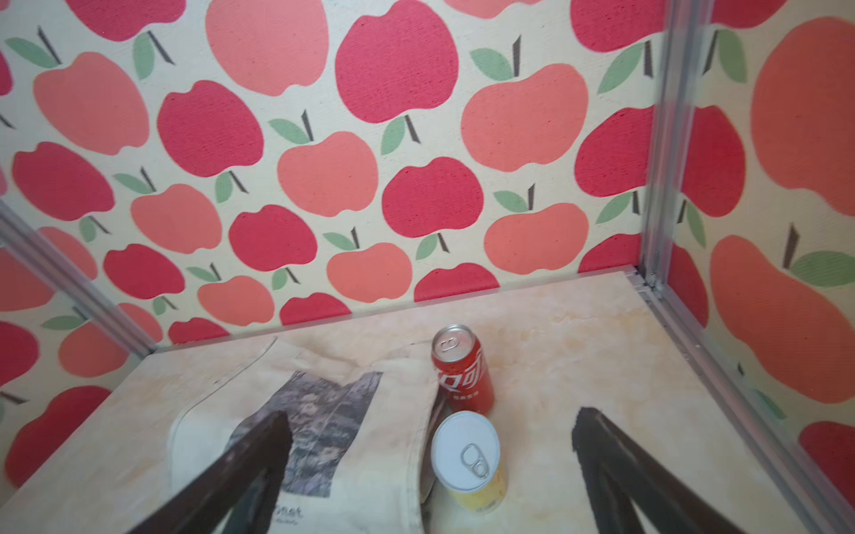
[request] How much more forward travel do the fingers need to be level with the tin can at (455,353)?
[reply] About 8.0 inches.
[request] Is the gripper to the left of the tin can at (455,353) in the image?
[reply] Yep.
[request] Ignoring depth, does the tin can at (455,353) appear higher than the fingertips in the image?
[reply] Yep.
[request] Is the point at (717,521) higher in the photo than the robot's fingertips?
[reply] Nope.
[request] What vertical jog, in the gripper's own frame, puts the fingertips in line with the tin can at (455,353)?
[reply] Down 6.4 inches.
